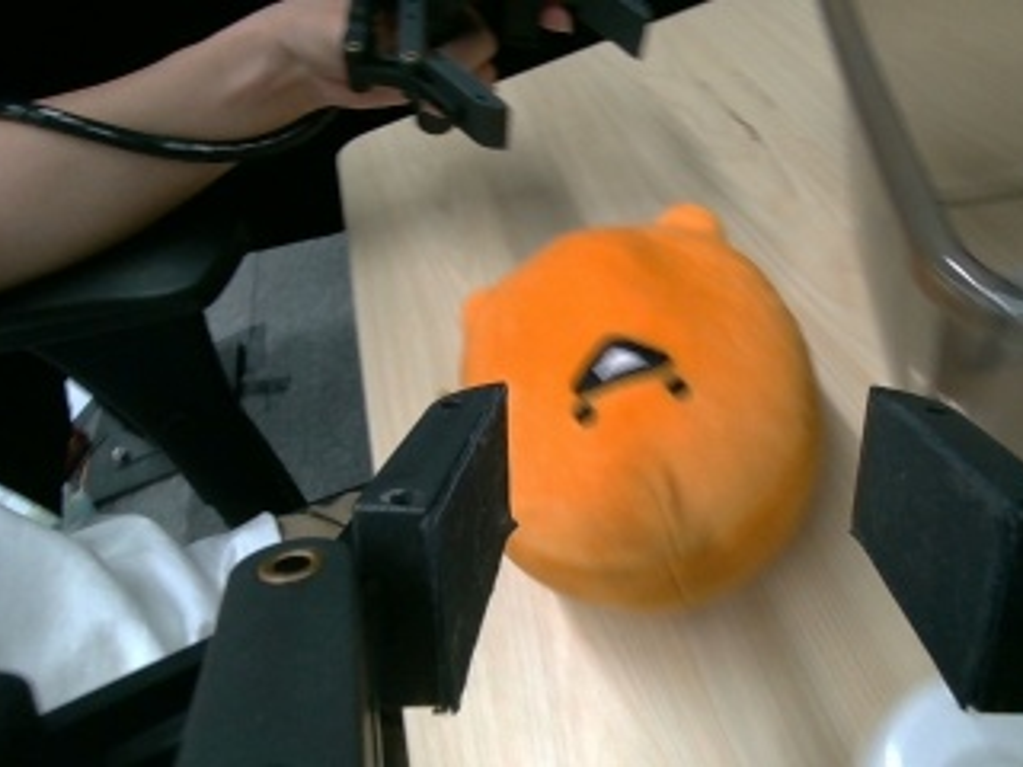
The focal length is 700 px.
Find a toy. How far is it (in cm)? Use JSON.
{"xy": [644, 423], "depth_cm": 18.7}
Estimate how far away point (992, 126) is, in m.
0.385
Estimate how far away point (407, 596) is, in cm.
7.0
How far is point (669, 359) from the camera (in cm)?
19.4
